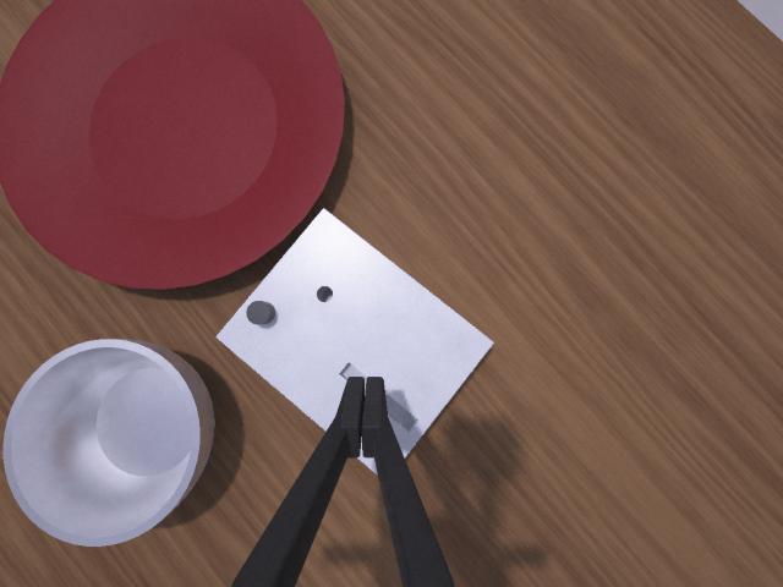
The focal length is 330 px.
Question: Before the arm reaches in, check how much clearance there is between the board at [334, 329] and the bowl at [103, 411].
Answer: ~20 mm

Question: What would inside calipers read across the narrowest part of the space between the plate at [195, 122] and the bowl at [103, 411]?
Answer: ~31 mm

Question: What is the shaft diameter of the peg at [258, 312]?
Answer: ~13 mm

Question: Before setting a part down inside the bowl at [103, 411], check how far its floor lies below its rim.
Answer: ~32 mm

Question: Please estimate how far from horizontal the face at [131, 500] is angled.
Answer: ~54 deg

